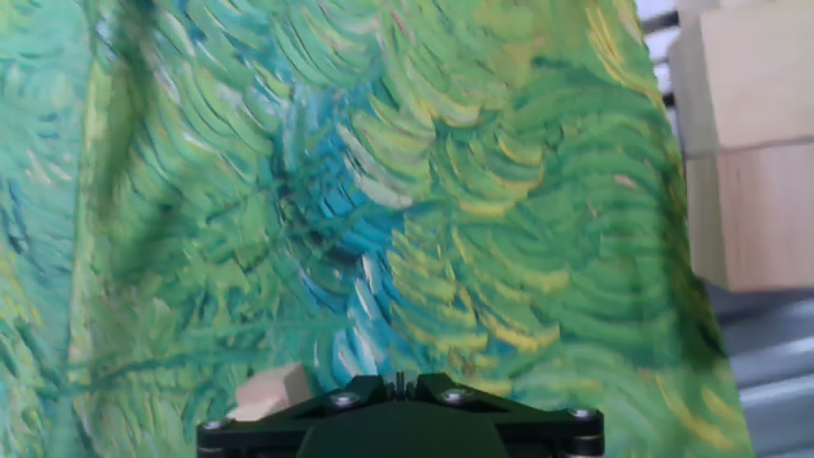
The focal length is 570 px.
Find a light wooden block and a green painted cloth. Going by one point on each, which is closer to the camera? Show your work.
Light wooden block: pixel (751, 186), depth ≈ 24.4 cm
Green painted cloth: pixel (351, 186), depth ≈ 33.4 cm
Compare the depths: 24.4 < 33.4
Closer to the camera: light wooden block
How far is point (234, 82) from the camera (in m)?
0.342
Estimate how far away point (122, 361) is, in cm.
36.3
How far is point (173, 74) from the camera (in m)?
0.350
